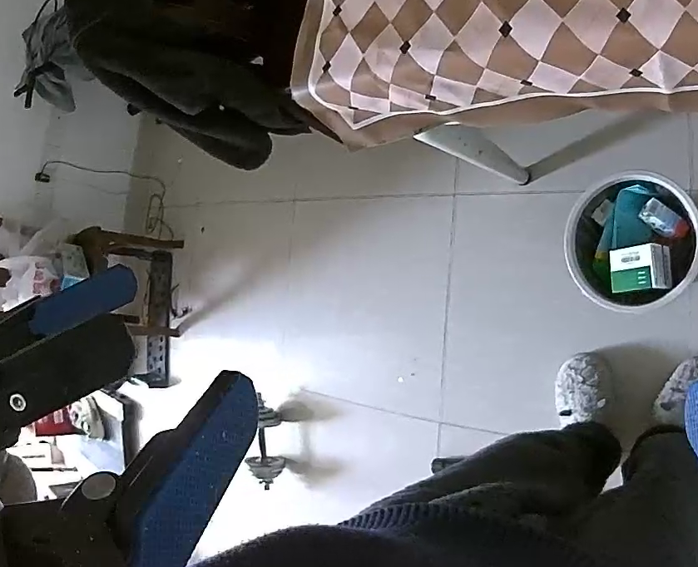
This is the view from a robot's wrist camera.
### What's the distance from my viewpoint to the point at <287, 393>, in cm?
Approx. 166.3 centimeters

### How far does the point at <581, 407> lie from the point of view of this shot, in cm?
Approx. 97.7 centimeters

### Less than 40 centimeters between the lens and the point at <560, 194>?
Nope

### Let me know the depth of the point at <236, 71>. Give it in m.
Approx. 1.092 meters

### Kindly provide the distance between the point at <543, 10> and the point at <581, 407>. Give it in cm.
Approx. 83.2 centimeters

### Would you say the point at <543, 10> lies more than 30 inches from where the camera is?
Nope

